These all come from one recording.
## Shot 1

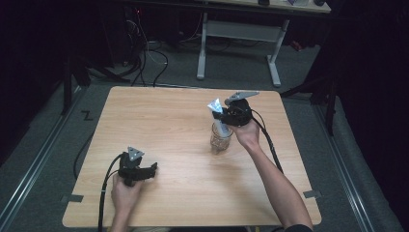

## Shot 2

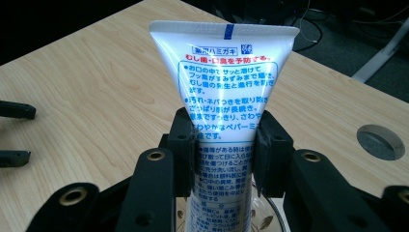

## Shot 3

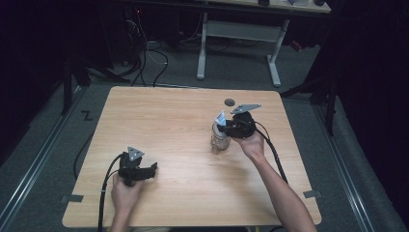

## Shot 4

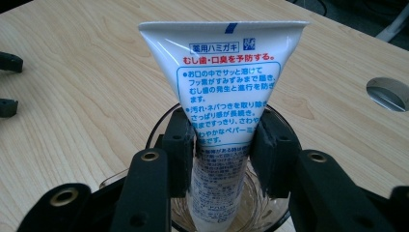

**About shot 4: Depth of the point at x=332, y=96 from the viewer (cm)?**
It's 23.8 cm away.

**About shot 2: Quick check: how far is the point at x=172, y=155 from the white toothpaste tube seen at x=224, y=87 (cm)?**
Looks like 3.4 cm.

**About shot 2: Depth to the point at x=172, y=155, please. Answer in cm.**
Close to 7.2 cm.

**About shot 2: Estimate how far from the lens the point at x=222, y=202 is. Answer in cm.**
Close to 8.8 cm.

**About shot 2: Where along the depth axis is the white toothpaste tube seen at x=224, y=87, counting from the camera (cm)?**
The camera is 8.4 cm from the white toothpaste tube seen at x=224, y=87.

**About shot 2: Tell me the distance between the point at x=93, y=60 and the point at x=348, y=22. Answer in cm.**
172.5 cm

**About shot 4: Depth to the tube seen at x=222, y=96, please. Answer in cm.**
The camera is 8.2 cm from the tube seen at x=222, y=96.

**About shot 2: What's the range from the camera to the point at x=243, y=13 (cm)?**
About 133.5 cm.

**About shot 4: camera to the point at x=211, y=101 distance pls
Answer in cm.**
Roughly 8.2 cm.

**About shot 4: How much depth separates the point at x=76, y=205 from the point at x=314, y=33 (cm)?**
Something like 24.4 cm.

